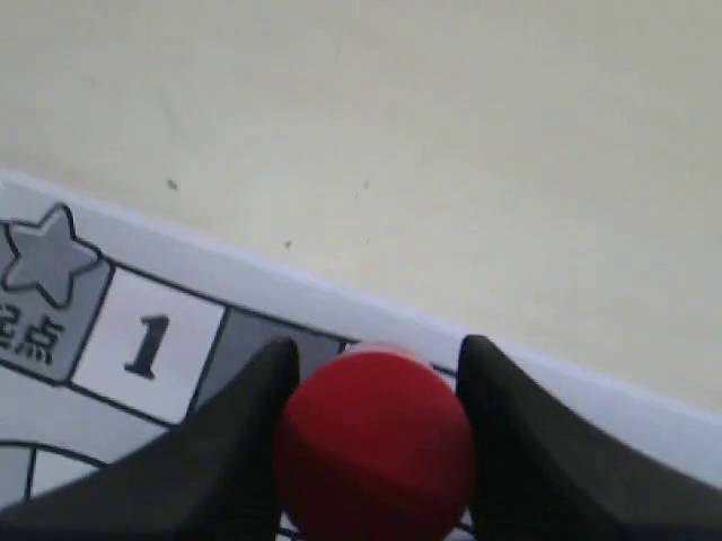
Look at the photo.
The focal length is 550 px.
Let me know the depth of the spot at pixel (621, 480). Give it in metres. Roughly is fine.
About 0.06 metres.

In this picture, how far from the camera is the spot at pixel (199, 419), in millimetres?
Maybe 82 millimetres.

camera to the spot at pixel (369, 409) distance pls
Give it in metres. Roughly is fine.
I'd say 0.09 metres.

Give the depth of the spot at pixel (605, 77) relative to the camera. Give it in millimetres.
About 215 millimetres.

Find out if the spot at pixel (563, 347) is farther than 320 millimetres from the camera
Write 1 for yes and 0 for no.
0

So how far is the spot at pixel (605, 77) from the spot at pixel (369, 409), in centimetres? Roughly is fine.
Close to 18 centimetres.

